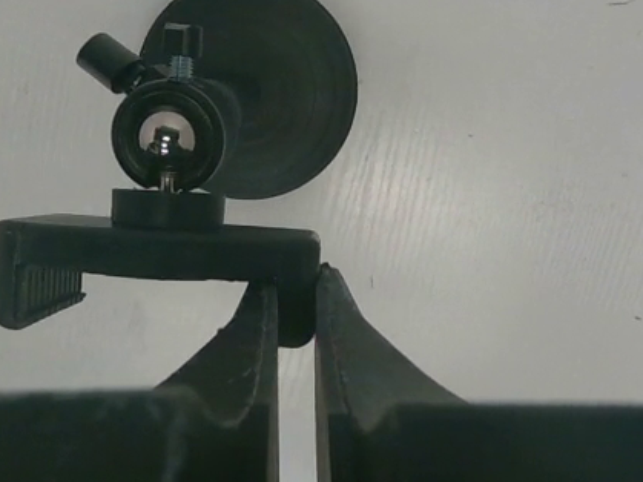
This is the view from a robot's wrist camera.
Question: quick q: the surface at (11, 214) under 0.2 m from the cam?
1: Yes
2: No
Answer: 2

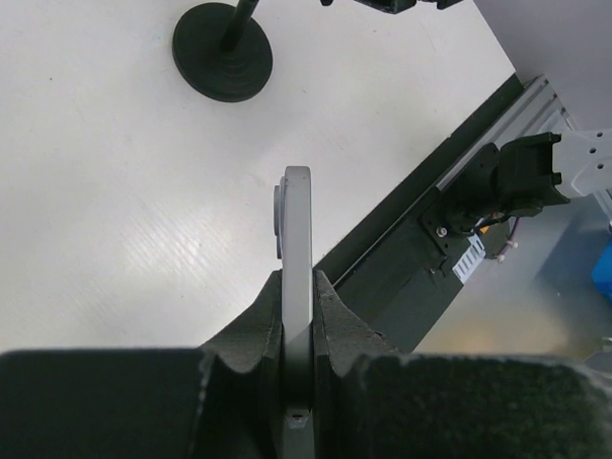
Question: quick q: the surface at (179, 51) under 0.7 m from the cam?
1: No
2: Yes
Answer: 2

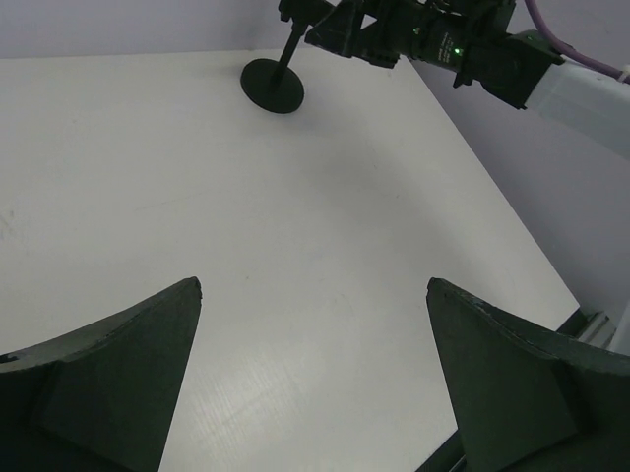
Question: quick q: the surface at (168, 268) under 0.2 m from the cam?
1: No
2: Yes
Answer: 1

